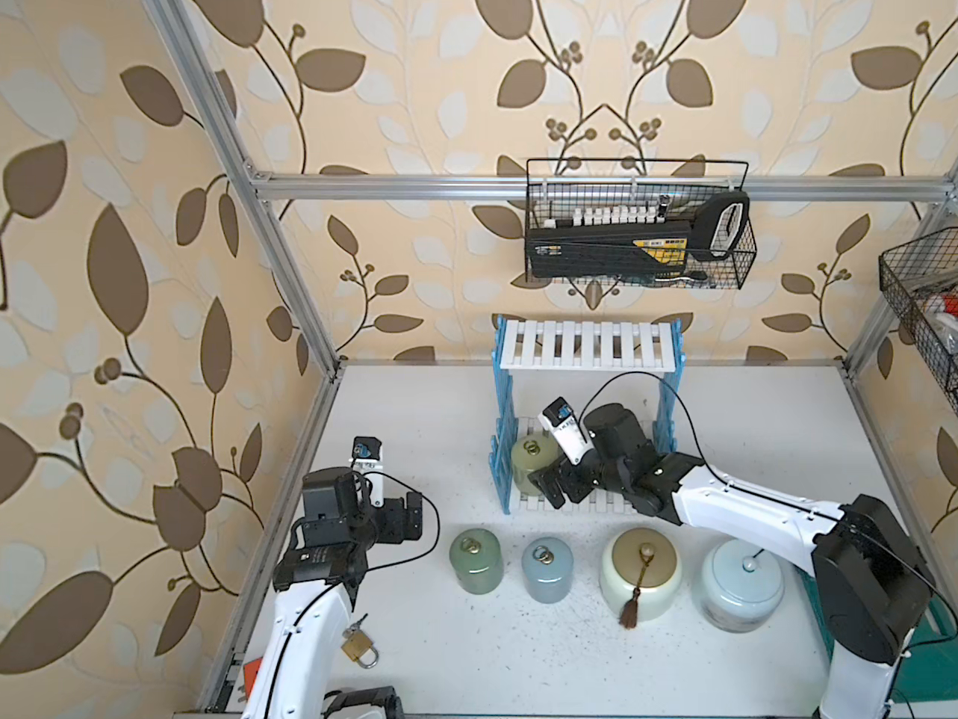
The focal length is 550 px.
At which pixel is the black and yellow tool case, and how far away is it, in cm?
(717, 232), 88.4 cm
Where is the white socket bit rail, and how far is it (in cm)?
(582, 217), 84.5 cm
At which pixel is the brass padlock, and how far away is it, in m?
(360, 641), 0.851 m
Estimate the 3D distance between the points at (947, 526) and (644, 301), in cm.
69.5
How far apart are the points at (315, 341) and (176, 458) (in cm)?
48.0
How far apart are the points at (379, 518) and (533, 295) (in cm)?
58.8
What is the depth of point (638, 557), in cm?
82.0
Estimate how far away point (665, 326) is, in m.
0.90
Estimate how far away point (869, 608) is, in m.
0.48
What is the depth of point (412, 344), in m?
1.23
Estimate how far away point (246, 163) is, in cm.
90.7
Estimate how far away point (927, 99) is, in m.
0.84
